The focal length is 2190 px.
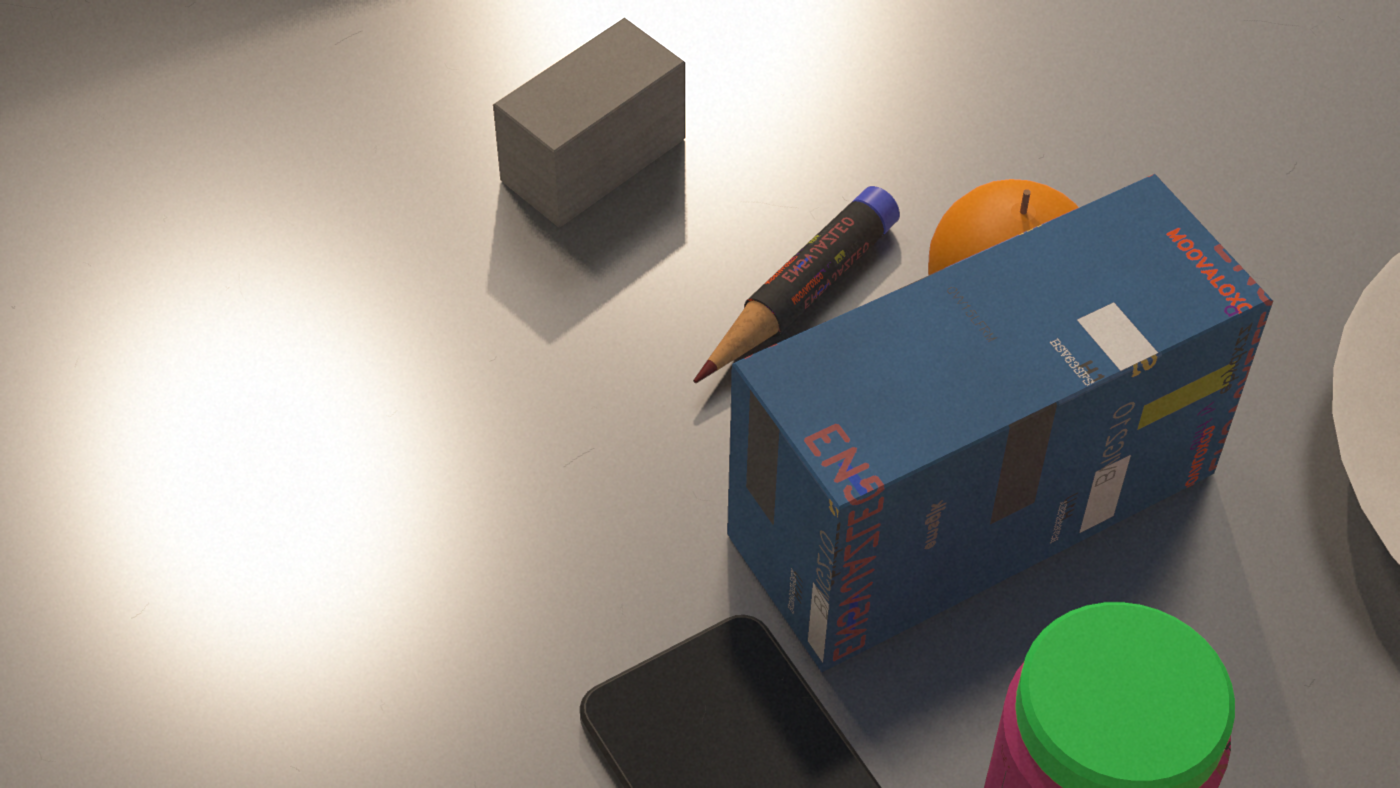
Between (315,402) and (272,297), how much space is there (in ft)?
0.171

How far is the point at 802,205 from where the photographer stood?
2.720ft

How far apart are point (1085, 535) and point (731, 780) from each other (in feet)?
0.500

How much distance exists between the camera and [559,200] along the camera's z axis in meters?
0.809

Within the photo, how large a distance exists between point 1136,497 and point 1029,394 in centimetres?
9.9

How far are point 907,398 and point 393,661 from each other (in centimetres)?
19.1

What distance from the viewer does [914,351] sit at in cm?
66.6

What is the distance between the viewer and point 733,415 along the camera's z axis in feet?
2.238

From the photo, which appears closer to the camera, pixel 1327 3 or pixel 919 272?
pixel 919 272

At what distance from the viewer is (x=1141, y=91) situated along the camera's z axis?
0.866 m

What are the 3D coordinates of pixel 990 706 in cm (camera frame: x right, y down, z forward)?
(9.3, 10.0, 70.2)

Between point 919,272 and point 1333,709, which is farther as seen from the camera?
point 919,272

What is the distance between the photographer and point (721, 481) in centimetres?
75.3

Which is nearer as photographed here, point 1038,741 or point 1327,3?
point 1038,741

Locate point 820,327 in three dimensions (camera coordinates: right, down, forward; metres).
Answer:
(0.037, -0.020, 0.671)

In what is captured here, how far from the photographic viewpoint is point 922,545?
0.677m

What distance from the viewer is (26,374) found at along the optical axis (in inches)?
30.66

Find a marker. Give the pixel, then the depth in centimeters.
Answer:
(806, 275), 78.7 centimeters
